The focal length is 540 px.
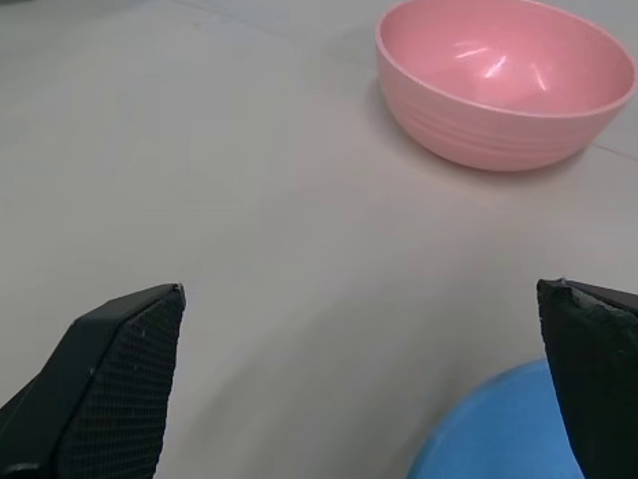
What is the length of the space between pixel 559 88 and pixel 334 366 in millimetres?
220

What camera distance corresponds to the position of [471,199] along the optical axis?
0.902ft

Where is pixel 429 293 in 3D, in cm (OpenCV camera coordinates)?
(4.7, 2.3, 23.1)

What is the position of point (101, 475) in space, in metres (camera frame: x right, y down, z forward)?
(-0.026, 0.029, 0.065)

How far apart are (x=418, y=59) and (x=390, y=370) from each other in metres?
0.187

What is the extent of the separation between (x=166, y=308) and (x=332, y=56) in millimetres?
306

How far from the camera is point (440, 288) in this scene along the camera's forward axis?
23.3 cm

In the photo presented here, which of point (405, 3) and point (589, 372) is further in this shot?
point (405, 3)

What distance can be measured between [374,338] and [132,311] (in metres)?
0.145

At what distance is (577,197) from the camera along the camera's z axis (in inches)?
11.14

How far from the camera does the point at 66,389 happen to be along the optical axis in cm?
6.4

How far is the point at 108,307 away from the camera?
8.4 centimetres

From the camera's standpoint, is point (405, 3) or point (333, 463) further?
point (405, 3)

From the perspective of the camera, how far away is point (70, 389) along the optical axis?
64 millimetres

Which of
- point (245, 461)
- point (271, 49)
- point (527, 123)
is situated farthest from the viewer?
point (271, 49)

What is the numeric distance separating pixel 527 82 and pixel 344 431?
0.242 meters

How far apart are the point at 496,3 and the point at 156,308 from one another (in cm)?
29.9

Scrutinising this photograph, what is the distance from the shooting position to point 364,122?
0.314 metres

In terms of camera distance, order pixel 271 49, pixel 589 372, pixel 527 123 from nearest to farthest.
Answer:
pixel 589 372 < pixel 527 123 < pixel 271 49

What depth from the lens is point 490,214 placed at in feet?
0.882

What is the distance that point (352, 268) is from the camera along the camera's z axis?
0.238 meters

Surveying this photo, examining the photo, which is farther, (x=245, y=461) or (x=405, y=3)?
(x=405, y=3)

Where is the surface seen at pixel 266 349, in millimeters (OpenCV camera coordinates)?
(-20, 42, 206)
